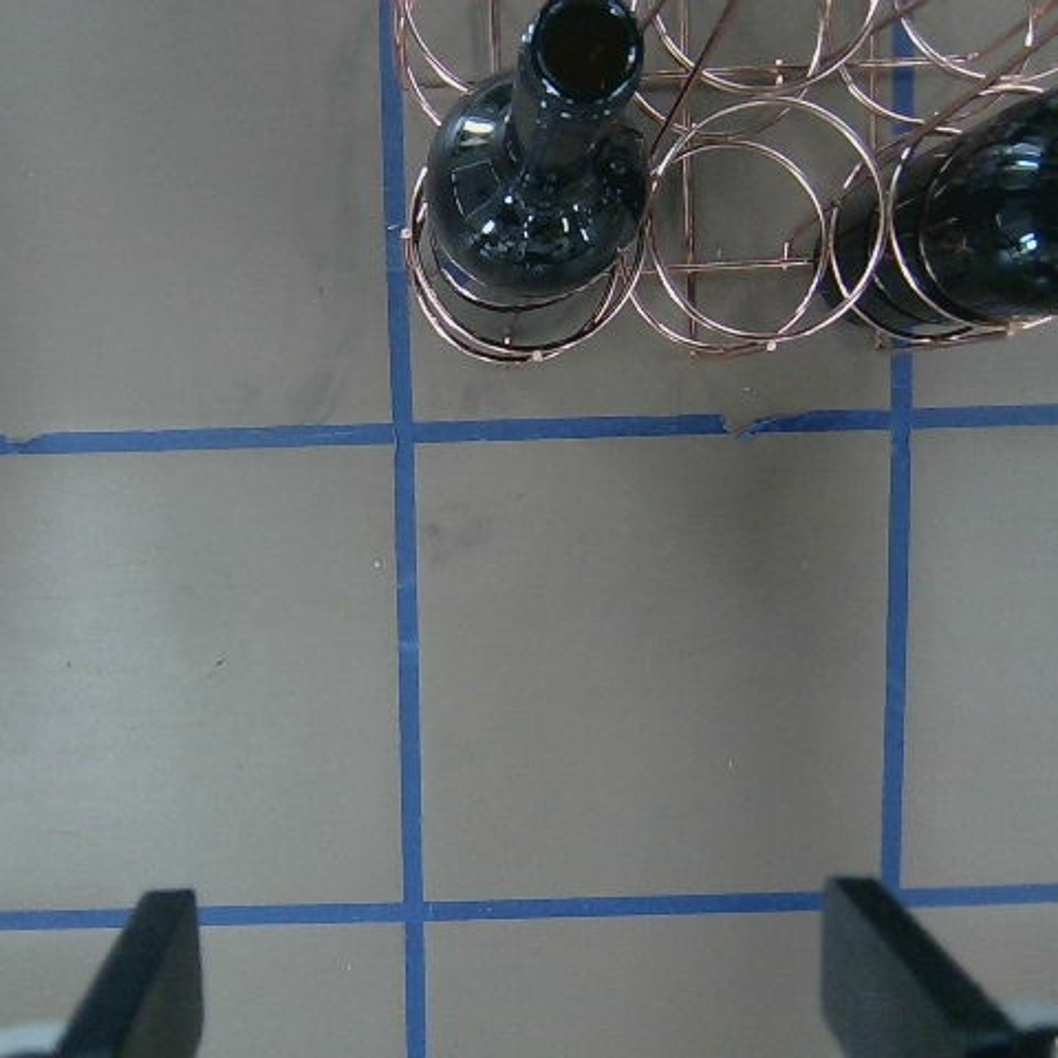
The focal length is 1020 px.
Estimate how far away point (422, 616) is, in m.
0.496
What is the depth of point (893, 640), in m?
0.495
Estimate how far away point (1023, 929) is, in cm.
50.9
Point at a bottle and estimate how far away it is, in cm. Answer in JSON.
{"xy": [538, 170], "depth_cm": 28.4}
